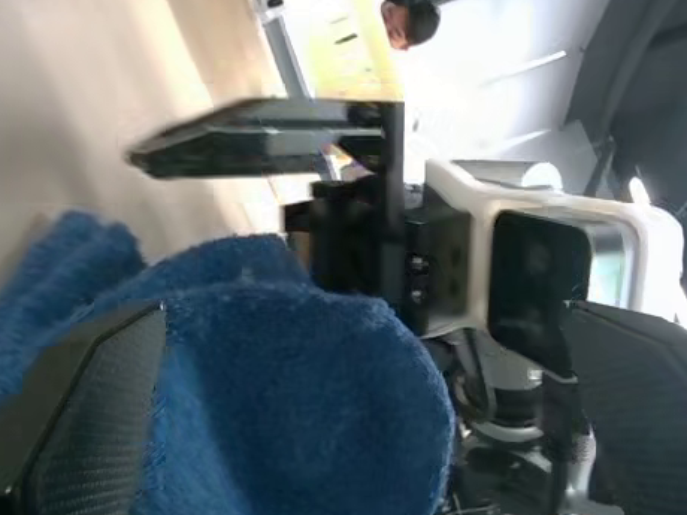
Prompt: What's the camera's distance to pixel (73,191), in inches?
Response: around 6.2 in

Prompt: How far apart are pixel (73,191) and pixel (614,270) in real space, point to point, in inches?
Response: around 5.5 in

Prompt: Which of these is closer to the viewer: pixel (26,447) or pixel (614,270)?
Response: pixel (26,447)

Prompt: Hey, which is nearer the camera, pixel (616,444) or pixel (450,206)?
Response: pixel (616,444)

